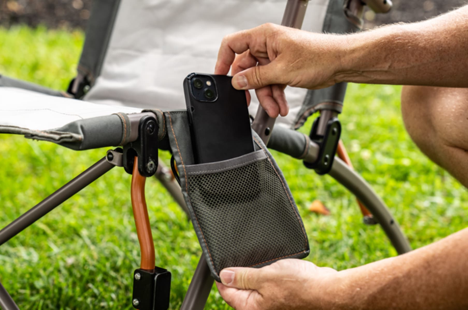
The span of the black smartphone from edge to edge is 7 centimetres.
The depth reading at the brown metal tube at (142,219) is 87 centimetres.
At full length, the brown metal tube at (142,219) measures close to 13 centimetres.
